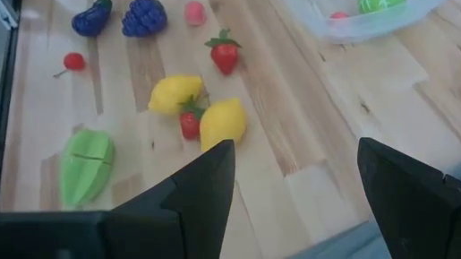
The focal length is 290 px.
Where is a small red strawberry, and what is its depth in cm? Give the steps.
Location: (192, 112)
Edge pixels: (187, 139), (194, 98)
Span in the image = sqrt((194 - 187)**2 + (139 - 98)**2) = 42 px
Actual span ~ 4.5 cm
Distance = focal length * actual span / span in the image = 290 * 4.5 / 42 = 31.1 cm
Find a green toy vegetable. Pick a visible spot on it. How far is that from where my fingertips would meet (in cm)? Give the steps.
Where the fingertips would meet: at (298, 149), depth ~ 10.9 cm
Green toy vegetable: at (88, 151), depth ~ 30.1 cm
Ahead = object depth - fingertip depth = 30.1 - 10.9 = 19.2 cm
Right of the fingertips ~ -19.9 cm
Down from the fingertips ~ 3.6 cm
Distance = sqrt(ahead**2 + right**2 + down**2) = sqrt(19.2**2 + (-19.9)**2 + 3.6**2) = 27.9 cm
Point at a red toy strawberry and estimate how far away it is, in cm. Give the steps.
Location: (226, 47)
Edge pixels: (216, 37), (235, 66)
Span in the image = sqrt((235 - 216)**2 + (66 - 37)**2) = 35 px
Actual span ~ 3.9 cm
Distance = focal length * actual span / span in the image = 290 * 3.9 / 35 = 32.3 cm
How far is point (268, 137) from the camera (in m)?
0.300
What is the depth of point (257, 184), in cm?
28.0
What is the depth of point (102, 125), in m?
0.357
